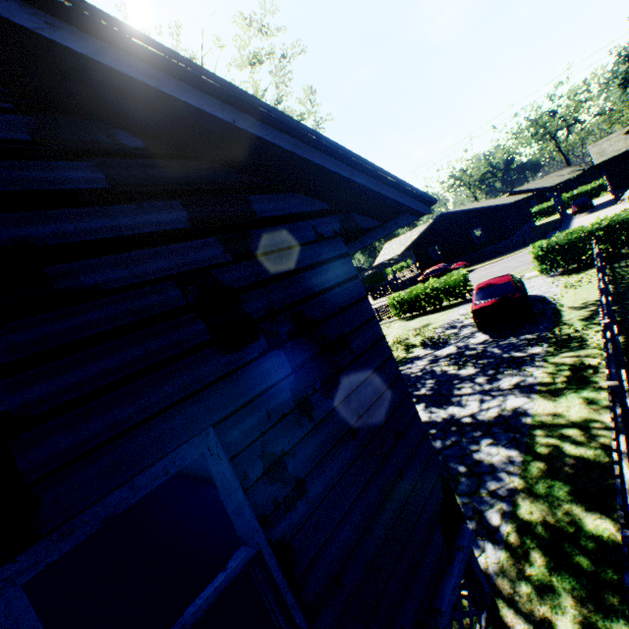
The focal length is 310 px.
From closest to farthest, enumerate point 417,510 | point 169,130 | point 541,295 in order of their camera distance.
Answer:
point 169,130
point 417,510
point 541,295

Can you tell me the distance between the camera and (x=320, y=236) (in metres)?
3.11

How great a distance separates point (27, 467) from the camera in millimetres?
1337

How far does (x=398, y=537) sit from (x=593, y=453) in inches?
167

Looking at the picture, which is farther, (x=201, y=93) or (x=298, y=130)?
(x=298, y=130)

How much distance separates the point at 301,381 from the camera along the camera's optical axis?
8.07 feet

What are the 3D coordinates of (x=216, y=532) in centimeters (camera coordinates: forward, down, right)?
(544, 376, -169)

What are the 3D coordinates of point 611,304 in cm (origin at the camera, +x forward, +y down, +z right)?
(932, -31, 881)

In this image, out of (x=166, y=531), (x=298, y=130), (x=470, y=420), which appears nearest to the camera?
(x=298, y=130)

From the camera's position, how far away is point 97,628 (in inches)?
175

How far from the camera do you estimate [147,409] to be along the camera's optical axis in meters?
1.70

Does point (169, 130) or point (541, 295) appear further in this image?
point (541, 295)

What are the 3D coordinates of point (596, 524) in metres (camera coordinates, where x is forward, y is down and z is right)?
(3.92, 2.62, 3.51)

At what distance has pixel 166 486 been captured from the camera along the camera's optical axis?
8.40m

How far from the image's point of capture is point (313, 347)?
2.64 meters

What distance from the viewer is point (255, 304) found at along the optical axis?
2.36m

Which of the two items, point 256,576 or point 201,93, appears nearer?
point 201,93

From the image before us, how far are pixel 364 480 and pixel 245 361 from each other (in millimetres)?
1468

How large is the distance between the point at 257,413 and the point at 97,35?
2.18 m

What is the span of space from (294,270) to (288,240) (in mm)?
287

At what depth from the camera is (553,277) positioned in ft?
50.8

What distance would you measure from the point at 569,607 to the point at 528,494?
62.7 inches

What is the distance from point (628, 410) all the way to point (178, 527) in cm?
770
